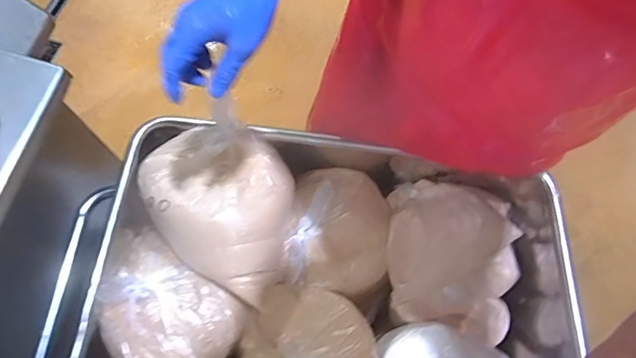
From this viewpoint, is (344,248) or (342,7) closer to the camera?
(344,248)

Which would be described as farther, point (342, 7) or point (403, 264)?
point (342, 7)

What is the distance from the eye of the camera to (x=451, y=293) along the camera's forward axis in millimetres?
849

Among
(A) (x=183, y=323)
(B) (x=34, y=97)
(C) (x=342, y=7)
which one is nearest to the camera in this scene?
(B) (x=34, y=97)

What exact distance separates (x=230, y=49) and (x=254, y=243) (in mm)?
353

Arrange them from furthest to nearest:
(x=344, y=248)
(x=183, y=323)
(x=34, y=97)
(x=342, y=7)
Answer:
(x=342, y=7) → (x=344, y=248) → (x=183, y=323) → (x=34, y=97)

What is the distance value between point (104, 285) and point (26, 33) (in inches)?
14.51

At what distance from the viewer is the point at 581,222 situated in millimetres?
1518

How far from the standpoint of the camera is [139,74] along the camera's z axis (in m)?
1.667

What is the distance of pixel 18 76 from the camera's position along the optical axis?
55.6cm

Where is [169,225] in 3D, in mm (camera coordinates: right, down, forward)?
(-219, 68, 726)

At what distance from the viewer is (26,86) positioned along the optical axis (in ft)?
1.818

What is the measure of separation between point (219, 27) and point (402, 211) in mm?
504

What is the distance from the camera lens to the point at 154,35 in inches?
68.93

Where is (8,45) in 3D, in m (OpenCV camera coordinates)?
(-0.413, -0.178, 0.659)

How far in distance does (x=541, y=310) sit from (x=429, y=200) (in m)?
0.276

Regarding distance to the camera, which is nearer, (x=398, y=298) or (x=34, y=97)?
(x=34, y=97)

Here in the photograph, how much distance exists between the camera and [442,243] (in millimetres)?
858

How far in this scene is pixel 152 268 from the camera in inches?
30.66

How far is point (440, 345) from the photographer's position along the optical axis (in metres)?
0.800

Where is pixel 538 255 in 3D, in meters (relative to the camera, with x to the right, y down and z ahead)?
(0.384, 0.134, 0.862)

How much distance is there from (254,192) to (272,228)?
0.208 feet

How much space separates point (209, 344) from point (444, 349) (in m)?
0.371
